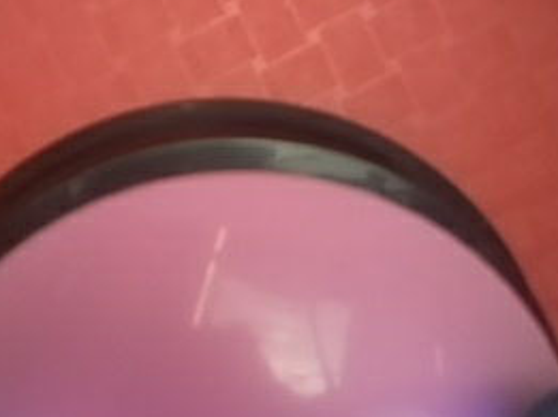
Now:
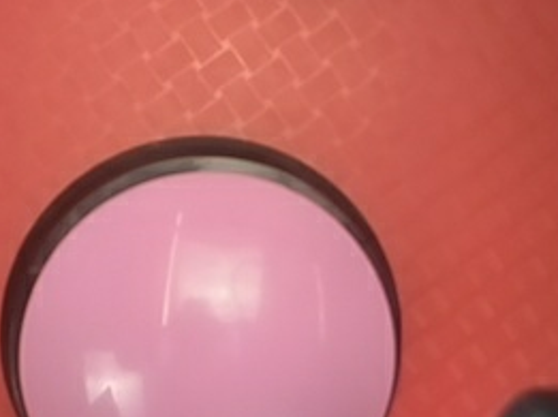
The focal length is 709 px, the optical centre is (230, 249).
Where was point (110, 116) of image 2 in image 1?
[126, 44]
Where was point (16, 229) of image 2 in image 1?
out of view
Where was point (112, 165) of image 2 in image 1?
[116, 133]
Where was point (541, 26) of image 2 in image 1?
out of view
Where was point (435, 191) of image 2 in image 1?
out of view
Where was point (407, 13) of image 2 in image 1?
out of view
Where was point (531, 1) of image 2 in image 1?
out of view
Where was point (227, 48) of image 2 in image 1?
out of view
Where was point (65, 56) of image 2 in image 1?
out of view
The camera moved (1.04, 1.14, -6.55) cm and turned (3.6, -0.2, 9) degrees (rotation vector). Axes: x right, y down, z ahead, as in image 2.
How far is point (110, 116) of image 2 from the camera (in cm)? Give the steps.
Match in image 1: (126, 44)
Lens distortion: small
With the camera's turn undone = (126, 44) rotated by (-3.6, 0.2, -9) degrees = (103, 110)
Disparity in x = 103 - 110 = -7 px, too small to triangulate
Depth by eye ≈ 16.1 cm
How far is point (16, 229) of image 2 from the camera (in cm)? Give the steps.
Match in image 1: out of view, so can't triangulate
Depth by eye ≈ 16.0 cm
